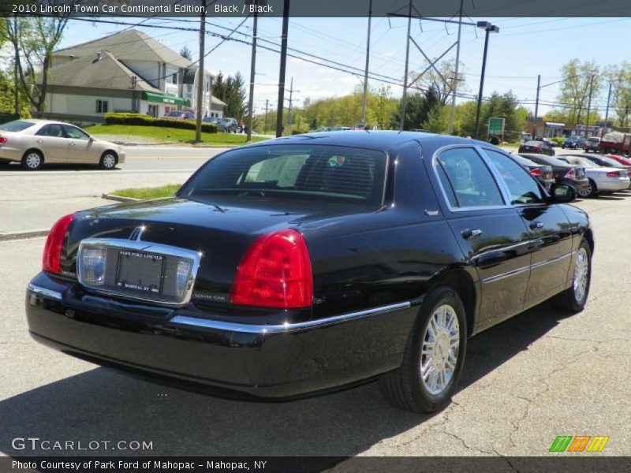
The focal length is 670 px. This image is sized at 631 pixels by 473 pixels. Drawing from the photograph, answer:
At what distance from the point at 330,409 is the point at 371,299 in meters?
0.97

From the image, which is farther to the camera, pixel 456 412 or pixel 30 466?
pixel 456 412

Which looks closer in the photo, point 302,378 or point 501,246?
point 302,378

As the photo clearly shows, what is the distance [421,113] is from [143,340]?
256 ft

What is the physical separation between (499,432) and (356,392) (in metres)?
0.97

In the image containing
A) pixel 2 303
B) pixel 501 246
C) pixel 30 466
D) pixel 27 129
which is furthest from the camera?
pixel 27 129

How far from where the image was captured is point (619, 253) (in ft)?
35.8

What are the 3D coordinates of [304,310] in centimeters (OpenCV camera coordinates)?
(-5, 35, 317)

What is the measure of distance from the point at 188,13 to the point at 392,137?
3578cm

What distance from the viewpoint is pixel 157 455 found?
11.0 feet

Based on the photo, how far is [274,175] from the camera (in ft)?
14.6

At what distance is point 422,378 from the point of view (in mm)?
3902

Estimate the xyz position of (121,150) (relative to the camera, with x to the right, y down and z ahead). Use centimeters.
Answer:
(-643, -286, 2217)

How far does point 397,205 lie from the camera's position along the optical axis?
395cm

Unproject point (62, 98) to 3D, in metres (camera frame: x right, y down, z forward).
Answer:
(-25.81, -14.05, 68.44)

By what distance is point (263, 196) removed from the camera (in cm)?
421

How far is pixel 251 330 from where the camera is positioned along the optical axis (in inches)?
121

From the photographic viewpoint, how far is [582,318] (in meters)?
6.56

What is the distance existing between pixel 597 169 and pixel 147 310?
23.5 m

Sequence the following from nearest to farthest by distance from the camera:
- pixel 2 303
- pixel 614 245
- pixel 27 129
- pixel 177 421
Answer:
pixel 177 421
pixel 2 303
pixel 614 245
pixel 27 129

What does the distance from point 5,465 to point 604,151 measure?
73719 millimetres

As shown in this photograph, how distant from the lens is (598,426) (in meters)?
3.96

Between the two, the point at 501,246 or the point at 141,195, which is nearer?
the point at 501,246
